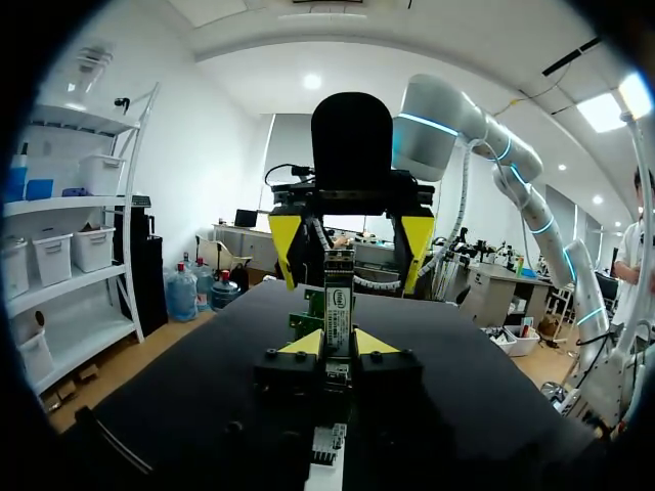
Q1. Can you tell how far the module at (338, 303) is from the camera in meters?
A1. Estimated at 0.10 meters.

Q2. Can you tell how far point (215, 303) is from the camera in meters?
A2. Estimated at 1.47 meters.

Q3. Can you tell how far point (199, 309) is from the camera in meters?
A3. Estimated at 1.60 meters.

Q4. Can you tell how far point (228, 150) is from the camera in meters?
A4. Estimated at 2.46 meters.

